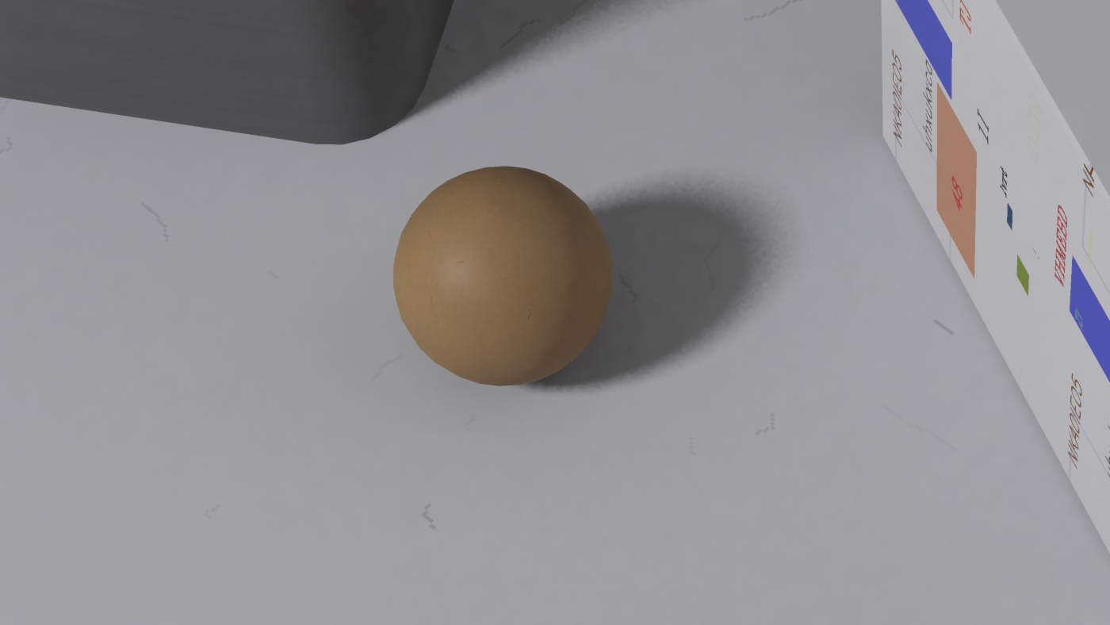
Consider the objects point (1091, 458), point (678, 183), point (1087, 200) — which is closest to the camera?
point (1087, 200)

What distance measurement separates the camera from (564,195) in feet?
2.425

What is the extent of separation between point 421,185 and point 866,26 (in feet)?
0.328

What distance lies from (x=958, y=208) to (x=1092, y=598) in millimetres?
82

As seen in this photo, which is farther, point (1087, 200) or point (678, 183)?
point (678, 183)

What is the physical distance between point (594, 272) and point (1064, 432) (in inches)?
3.72

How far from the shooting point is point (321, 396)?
0.760m

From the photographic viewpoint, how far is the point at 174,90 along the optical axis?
79.5 centimetres

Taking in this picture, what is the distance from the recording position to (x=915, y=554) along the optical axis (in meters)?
0.728

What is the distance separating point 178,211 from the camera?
0.791 m

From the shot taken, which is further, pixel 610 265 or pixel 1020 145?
pixel 610 265

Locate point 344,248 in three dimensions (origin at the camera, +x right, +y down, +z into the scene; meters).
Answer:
(-0.043, -0.013, 0.782)

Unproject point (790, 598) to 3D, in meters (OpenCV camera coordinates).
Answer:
(0.044, 0.054, 0.725)

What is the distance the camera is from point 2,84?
2.651ft

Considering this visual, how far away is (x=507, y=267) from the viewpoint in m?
0.726

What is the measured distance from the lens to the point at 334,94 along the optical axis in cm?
78.4

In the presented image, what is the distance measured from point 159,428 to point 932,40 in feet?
0.560

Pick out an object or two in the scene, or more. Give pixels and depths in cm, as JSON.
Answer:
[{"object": "ball", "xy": [503, 275], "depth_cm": 72.6}]
